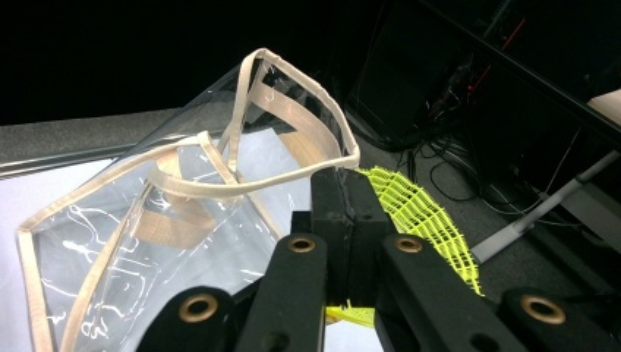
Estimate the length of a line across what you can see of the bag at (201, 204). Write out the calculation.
Actual size: about 33.1 cm
Endpoints: (32, 331), (335, 105)
Size in the image = sqrt((335 - 32)^2 + (331 - 105)^2) = 378 px
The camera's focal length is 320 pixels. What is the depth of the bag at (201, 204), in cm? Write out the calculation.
Distance from the camera = focal length * actual size / size in the image = 320 * 33.1 / 378 = 28.0 cm
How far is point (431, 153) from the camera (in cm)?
174.1
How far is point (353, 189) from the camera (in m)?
0.111
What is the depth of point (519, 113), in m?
1.408
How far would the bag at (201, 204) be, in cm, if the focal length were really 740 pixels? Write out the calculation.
Distance from the camera = focal length * actual size / size in the image = 740 * 33.1 / 378 = 64.8 cm
